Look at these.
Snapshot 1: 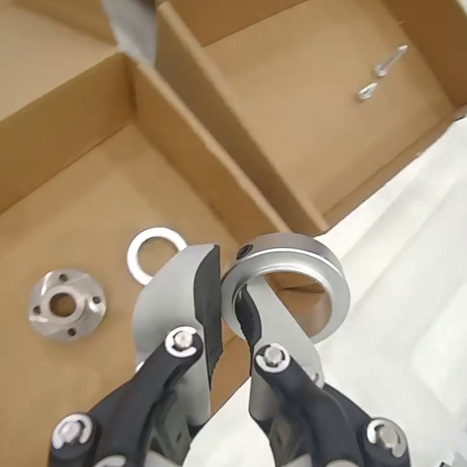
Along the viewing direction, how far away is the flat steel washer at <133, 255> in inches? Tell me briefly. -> Looking through the camera, the flat steel washer at <133, 255> is about 9.8 inches away.
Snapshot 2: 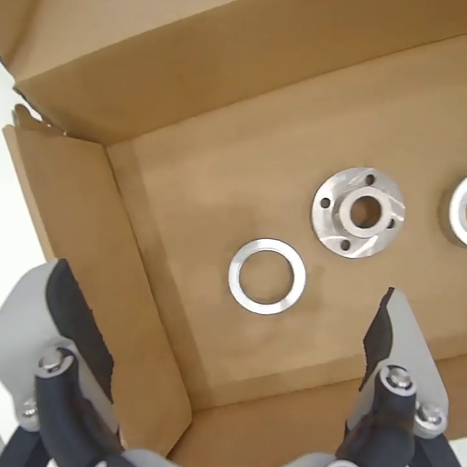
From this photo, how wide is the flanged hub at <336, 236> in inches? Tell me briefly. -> Measured across, the flanged hub at <336, 236> comes to 2.2 inches.
